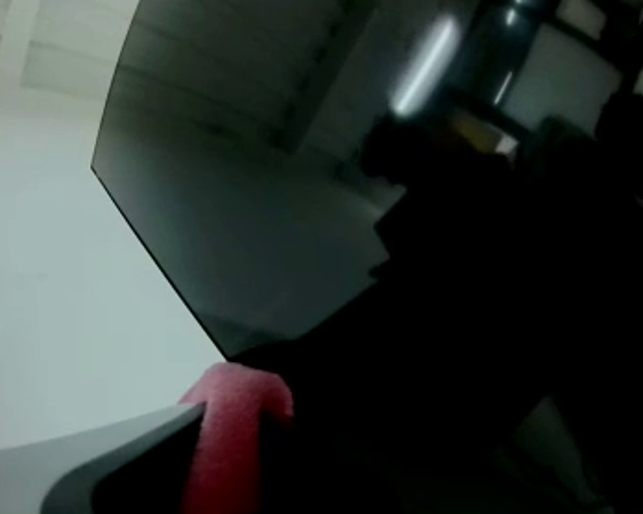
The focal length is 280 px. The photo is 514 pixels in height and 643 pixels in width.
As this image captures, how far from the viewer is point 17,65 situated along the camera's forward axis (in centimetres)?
50.1

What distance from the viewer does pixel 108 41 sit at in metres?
0.82

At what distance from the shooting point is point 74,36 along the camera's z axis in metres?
0.69

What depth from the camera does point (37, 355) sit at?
0.471 ft

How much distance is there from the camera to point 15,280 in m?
0.17
